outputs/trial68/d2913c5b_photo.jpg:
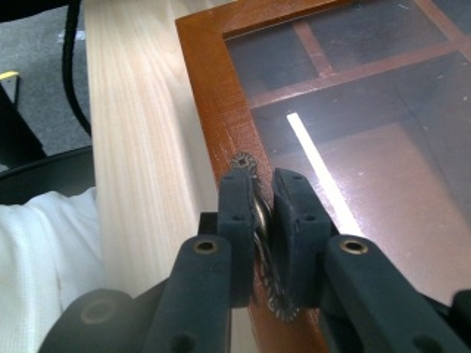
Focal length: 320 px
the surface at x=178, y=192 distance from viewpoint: 19.6cm.
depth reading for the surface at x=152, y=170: 20.7cm.
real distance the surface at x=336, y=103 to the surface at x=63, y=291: 23.6cm.
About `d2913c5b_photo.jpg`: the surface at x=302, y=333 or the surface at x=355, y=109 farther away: The surface at x=355, y=109.
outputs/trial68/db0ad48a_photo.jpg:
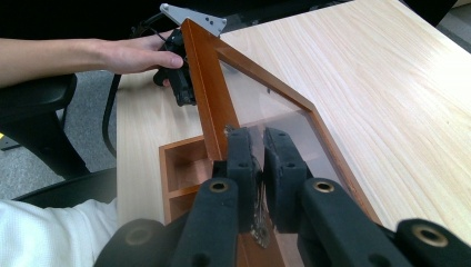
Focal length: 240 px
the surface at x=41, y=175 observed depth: 109.3cm.
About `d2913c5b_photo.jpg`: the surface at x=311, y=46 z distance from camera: 21.5cm.
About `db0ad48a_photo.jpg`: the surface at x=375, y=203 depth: 29.0cm.
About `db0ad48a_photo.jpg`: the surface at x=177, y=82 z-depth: 33.6cm.
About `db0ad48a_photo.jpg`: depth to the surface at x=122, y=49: 33.7cm.
